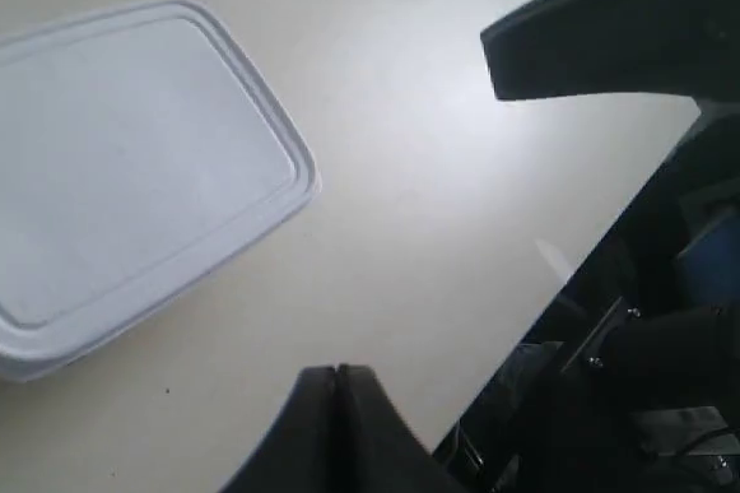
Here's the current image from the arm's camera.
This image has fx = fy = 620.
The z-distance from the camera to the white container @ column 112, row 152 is twenty-eight centimetres.
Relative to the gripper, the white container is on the left.
